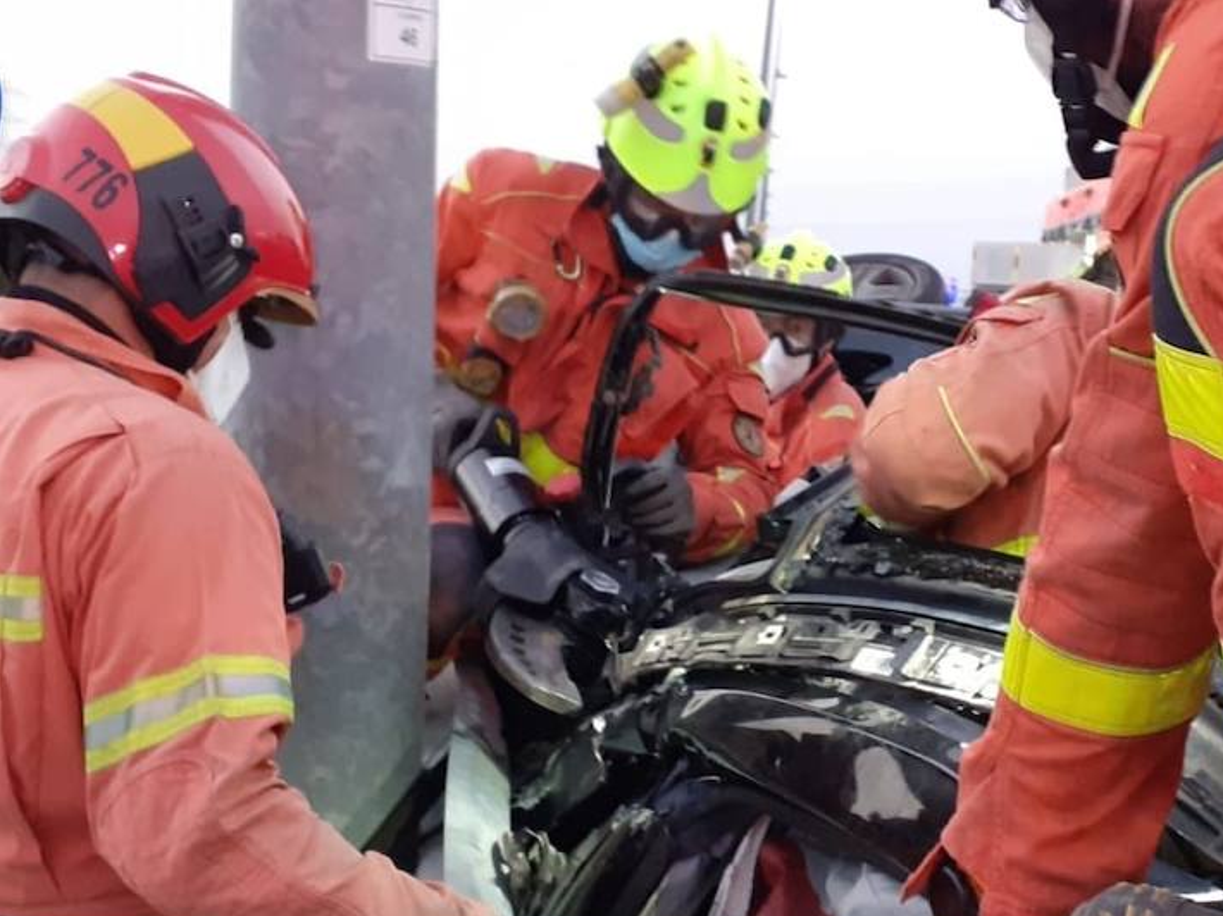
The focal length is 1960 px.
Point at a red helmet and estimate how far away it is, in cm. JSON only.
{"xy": [159, 209], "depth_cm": 155.2}
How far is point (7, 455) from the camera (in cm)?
142.3
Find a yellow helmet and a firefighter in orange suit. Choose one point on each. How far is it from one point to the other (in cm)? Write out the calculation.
Yellow helmet: pixel (689, 126), depth ≈ 286.9 cm
Firefighter in orange suit: pixel (589, 267), depth ≈ 294.1 cm
Difference in the image plane ≈ 25.3 cm
Depth difference = 294.1 − 286.9 = 7.2 cm
Straight-line distance = √(difference in the image plane² + depth difference²) = √(25.3² + 7.2²) = 26.3 cm
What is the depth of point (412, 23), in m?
1.872
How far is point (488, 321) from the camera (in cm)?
287.3
